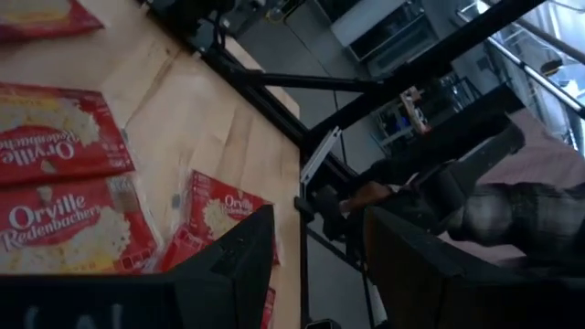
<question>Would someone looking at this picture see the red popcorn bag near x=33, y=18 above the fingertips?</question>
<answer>Yes.</answer>
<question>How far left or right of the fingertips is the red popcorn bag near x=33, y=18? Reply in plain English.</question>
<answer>I need to move sideways to line up with the red popcorn bag near x=33, y=18, and the move is 30.2 cm to the left.</answer>
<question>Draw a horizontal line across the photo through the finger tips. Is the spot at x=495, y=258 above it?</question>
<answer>No.</answer>
